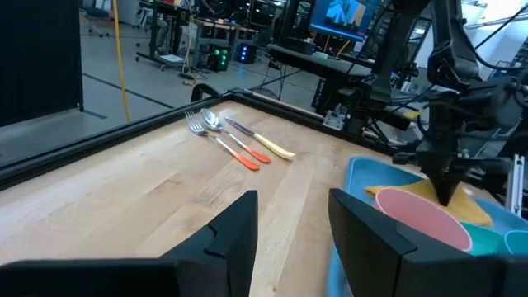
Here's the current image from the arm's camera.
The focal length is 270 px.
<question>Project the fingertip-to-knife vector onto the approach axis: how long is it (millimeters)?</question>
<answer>418</answer>
